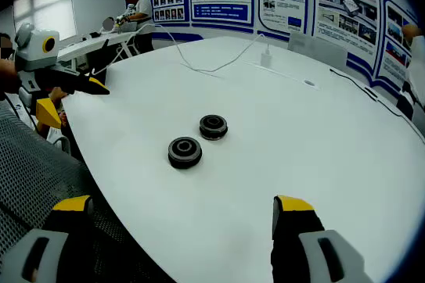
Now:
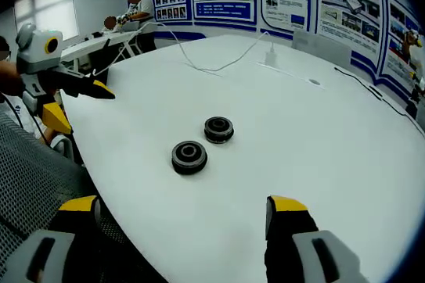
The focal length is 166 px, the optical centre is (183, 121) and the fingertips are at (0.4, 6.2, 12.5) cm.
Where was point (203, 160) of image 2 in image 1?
[198, 155]
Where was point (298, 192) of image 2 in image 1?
[299, 191]
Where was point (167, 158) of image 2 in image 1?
[164, 153]
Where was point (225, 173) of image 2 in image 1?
[219, 169]
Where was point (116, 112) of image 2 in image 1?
[114, 111]
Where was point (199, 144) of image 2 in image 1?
[194, 140]
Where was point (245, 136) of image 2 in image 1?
[240, 134]
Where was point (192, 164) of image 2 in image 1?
[187, 158]
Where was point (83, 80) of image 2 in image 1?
[79, 78]
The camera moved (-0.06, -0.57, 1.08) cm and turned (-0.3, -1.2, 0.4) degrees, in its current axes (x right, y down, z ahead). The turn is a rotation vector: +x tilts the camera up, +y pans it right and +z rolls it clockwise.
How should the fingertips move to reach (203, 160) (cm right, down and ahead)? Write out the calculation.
In image 1: (198, 155)
Lens distortion: small
Corrected for the turn = (198, 155) rotated by (0.3, 1.2, -0.4) degrees = (202, 154)
Shift in y = 154 - 160 = -6 px, too small to triangulate
Depth by eye ≈ 19.2 cm
Right of the camera ≈ 2.4 cm
Down from the camera ≈ 4.7 cm
From the fingertips = (right, down, depth) - fingertips = (2.4, 4.7, 19.2) - (0.4, 6.2, 12.5) = (2.0, -1.5, 6.7) cm
Would closing now pinch that exact spot? no
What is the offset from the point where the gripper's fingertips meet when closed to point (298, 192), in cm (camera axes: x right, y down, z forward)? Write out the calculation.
In image 1: (299, 191)
Lens distortion: too large to triangulate
Depth by eye ≈ 15.3 cm
Right of the camera ≈ 14.1 cm
Down from the camera ≈ 8.7 cm
From the fingertips = (right, down, depth) - fingertips = (14.1, 8.7, 15.3) - (0.4, 6.2, 12.5) = (13.7, 2.5, 2.8) cm
Would closing now pinch that exact spot? no
